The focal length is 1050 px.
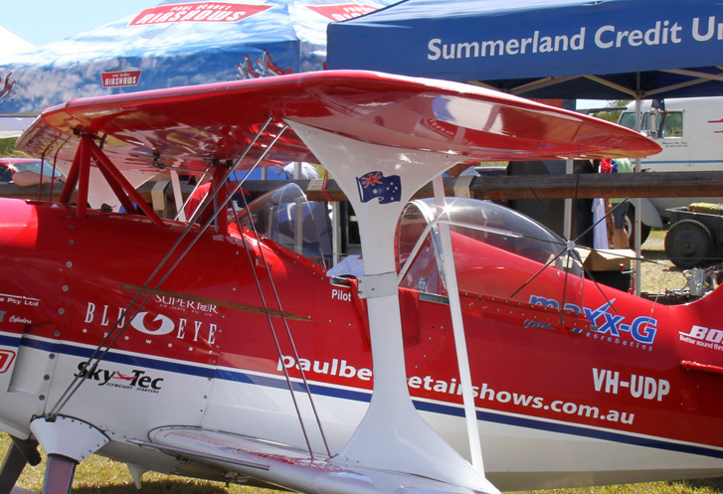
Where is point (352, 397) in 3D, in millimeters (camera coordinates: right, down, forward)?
(-39, 640, 4433)

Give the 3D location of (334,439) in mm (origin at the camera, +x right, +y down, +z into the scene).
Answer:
(-115, 822, 4416)

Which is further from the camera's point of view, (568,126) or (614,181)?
(614,181)

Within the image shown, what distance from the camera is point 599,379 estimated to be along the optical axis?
15.8ft

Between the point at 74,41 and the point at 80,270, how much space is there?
842 centimetres

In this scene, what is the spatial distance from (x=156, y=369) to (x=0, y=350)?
609mm

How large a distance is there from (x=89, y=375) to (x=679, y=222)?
1499 cm

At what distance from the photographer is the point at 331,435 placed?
4406mm

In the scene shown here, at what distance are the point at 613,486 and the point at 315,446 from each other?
231 cm

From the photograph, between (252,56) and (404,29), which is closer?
(404,29)

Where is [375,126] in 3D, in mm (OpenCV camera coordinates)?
(47, -417, 3739)

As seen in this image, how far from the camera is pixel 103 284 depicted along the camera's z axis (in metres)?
4.14

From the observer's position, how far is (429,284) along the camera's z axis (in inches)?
183

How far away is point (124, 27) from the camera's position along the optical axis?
11834 mm

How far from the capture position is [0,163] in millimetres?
18940

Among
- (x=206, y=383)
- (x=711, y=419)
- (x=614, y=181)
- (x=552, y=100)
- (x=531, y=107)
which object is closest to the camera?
(x=531, y=107)

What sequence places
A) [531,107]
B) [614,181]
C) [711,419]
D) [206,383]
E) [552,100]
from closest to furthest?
[531,107] < [206,383] < [711,419] < [614,181] < [552,100]

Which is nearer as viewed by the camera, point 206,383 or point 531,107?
point 531,107

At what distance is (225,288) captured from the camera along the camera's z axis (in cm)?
429

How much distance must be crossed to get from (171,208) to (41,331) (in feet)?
18.5

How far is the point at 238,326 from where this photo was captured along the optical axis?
429 cm

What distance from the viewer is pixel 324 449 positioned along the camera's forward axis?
435 cm

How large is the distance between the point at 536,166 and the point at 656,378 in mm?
8108
